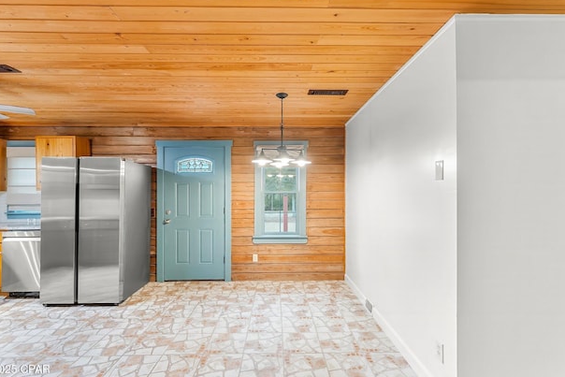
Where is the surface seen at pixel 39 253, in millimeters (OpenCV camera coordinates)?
(-3100, 824, 4189)

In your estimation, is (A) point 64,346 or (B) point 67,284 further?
(B) point 67,284

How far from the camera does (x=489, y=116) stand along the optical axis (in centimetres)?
191

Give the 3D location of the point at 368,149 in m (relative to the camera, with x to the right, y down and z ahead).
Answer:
(1.00, -0.46, 3.85)

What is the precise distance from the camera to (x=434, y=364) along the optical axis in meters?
2.22

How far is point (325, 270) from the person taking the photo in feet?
16.9

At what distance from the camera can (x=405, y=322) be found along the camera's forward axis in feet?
9.00

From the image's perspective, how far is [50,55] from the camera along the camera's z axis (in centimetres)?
244

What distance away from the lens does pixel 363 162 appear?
406 cm

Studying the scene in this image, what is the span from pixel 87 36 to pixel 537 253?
3.05 m

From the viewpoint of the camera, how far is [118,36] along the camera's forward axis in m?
2.12

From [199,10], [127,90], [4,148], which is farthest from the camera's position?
[4,148]

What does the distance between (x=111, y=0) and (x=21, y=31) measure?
83cm

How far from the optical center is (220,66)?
8.76 ft

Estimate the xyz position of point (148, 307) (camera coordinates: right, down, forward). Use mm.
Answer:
(-1620, 1434, 3964)

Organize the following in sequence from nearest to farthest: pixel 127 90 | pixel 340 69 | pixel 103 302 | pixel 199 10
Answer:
pixel 199 10 → pixel 340 69 → pixel 127 90 → pixel 103 302

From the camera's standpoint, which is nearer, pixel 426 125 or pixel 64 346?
pixel 426 125

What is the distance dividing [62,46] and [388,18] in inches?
86.0

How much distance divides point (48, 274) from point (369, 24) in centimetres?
443

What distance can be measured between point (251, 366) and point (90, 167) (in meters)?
3.01

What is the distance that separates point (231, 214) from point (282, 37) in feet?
11.1

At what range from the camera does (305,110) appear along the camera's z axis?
416cm
